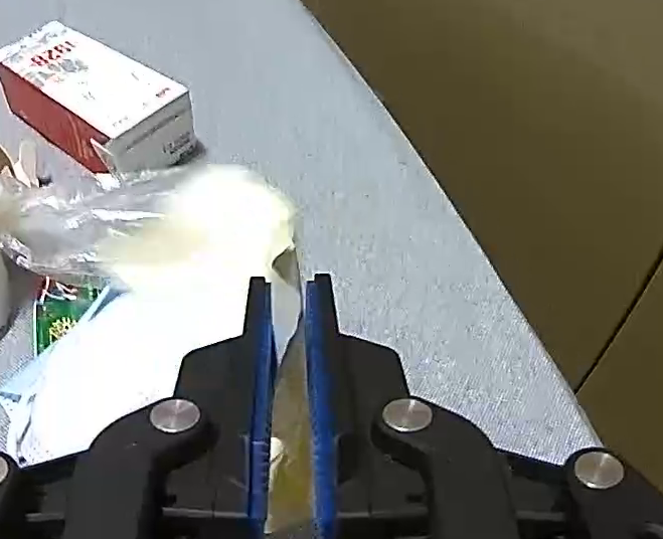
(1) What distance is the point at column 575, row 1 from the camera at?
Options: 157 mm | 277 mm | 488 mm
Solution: 277 mm
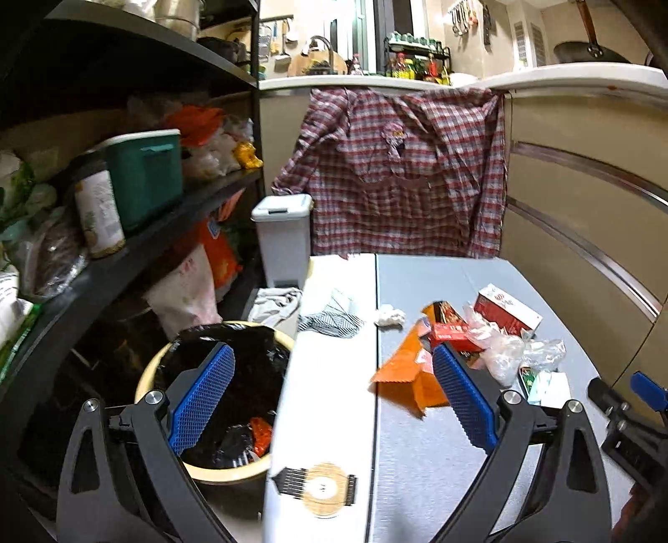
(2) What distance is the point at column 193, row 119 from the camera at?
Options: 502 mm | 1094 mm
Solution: 502 mm
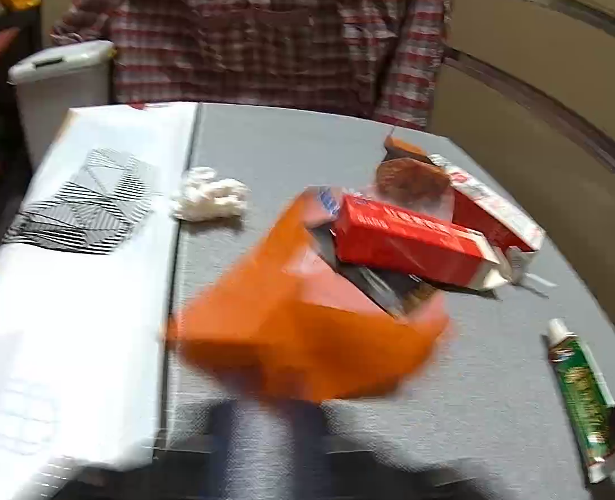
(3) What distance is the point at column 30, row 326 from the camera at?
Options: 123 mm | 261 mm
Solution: 123 mm
